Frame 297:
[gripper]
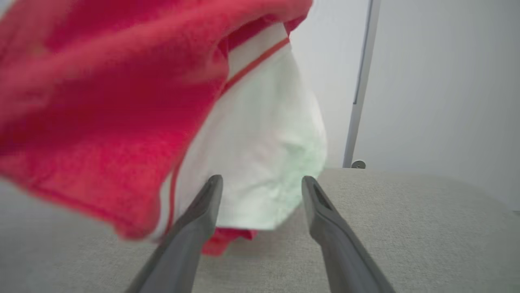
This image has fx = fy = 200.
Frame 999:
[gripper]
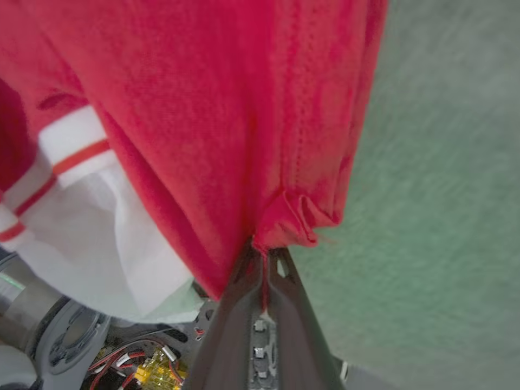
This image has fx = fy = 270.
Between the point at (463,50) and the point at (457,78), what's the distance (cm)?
roughly 0.6 cm
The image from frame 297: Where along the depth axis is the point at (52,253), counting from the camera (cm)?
roughly 23.5 cm
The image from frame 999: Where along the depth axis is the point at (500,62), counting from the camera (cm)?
roughly 6.0 cm
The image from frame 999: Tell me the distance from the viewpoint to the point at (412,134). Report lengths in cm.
roughly 7.5 cm
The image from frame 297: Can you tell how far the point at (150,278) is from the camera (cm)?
roughly 5.7 cm
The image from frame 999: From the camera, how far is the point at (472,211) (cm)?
roughly 7.9 cm
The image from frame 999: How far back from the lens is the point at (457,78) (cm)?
roughly 6.3 cm
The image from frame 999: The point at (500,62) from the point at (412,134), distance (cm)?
roughly 2.4 cm
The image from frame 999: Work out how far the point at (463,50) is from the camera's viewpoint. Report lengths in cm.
roughly 6.1 cm
